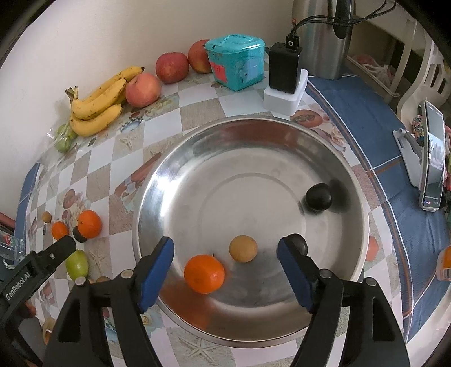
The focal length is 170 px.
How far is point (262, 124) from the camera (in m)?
0.185
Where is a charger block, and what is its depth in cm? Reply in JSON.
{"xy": [284, 70], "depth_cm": 16.7}
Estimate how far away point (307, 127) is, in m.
0.209
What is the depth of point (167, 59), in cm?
25.8
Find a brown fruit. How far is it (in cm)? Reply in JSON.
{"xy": [242, 249], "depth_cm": 14.5}
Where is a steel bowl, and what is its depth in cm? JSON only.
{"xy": [157, 180], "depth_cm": 18.0}
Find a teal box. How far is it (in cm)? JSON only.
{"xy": [235, 61], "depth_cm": 20.0}
